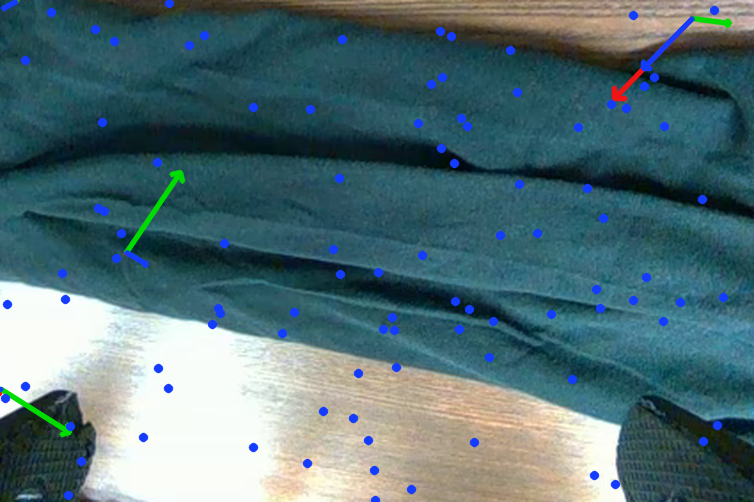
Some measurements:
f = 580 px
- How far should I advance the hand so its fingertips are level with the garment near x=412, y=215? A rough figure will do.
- 17 cm.
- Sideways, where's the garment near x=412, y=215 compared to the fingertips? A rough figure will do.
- 3 cm right.
